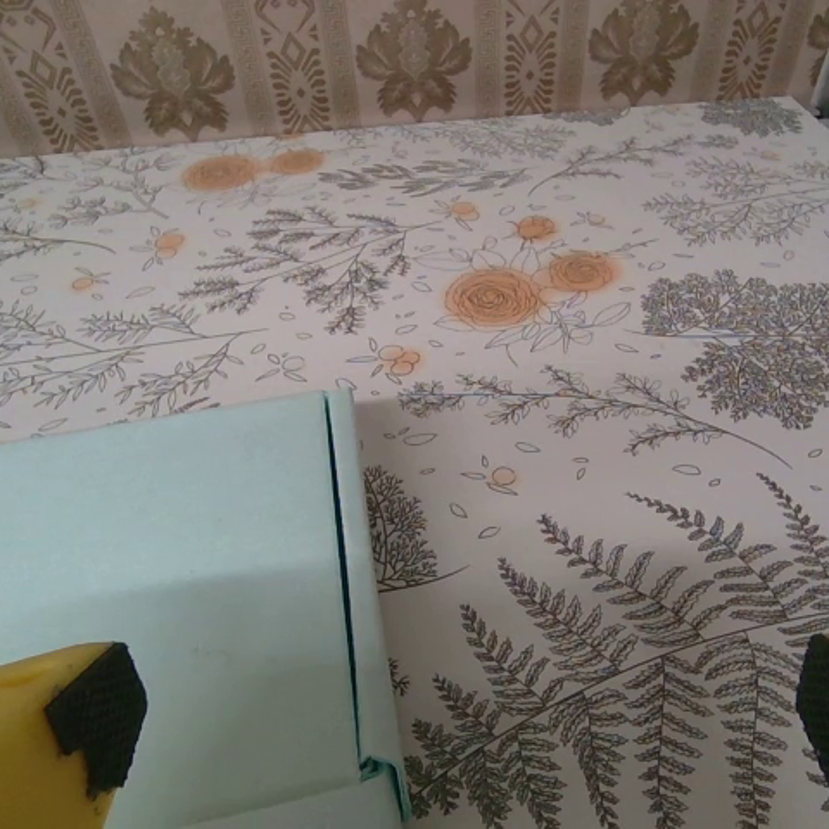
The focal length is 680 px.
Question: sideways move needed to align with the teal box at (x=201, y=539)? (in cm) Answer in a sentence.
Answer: The lateral move that lines the hand up with the teal box is 6.0 cm left.

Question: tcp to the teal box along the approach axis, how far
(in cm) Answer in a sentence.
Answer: The approach depth from the fingertips to the teal box is about 5.7 cm.

